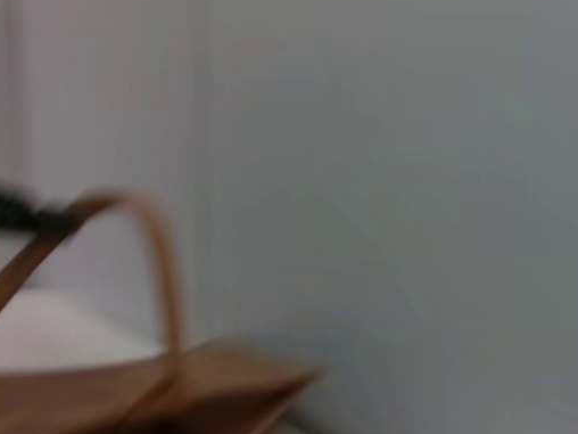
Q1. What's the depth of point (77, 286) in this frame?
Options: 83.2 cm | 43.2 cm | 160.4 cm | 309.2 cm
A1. 83.2 cm

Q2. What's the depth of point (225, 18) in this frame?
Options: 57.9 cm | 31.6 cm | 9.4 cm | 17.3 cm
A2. 57.9 cm

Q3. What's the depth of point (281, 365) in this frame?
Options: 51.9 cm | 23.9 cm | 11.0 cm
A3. 51.9 cm

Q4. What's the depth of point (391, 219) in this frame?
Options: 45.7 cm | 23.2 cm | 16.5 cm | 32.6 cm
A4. 45.7 cm

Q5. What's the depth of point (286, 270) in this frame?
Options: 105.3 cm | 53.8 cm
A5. 53.8 cm

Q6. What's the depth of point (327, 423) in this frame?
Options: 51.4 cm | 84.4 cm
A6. 51.4 cm

